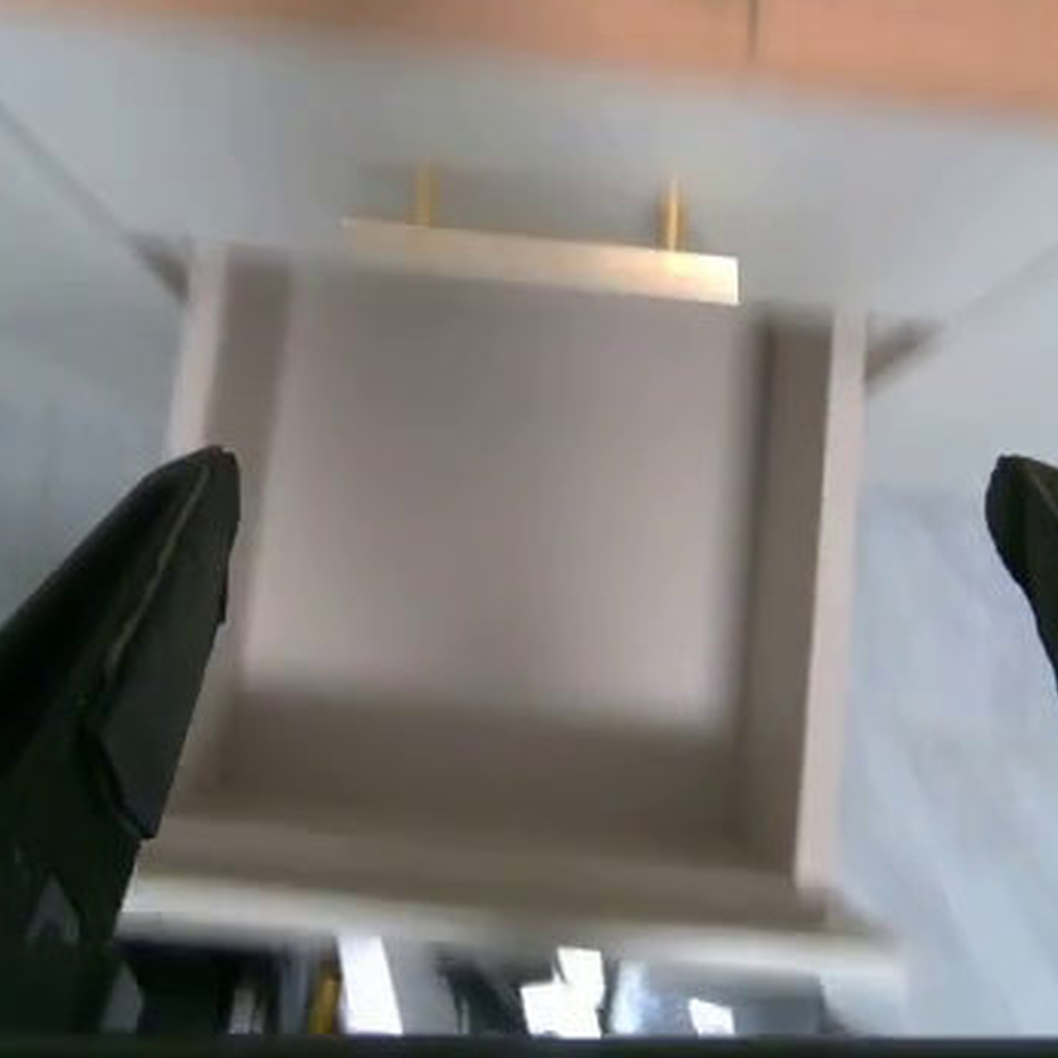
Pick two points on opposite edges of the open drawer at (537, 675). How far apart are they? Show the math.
True span ~ 30.2 cm
Edge pixels: (513, 949), (575, 245)
Apparent span = sqrt((575 - 513)**2 + (949 - 245)**2) = 707 px
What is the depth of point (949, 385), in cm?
60.0
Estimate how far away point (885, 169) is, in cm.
31.6
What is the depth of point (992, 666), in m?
1.007
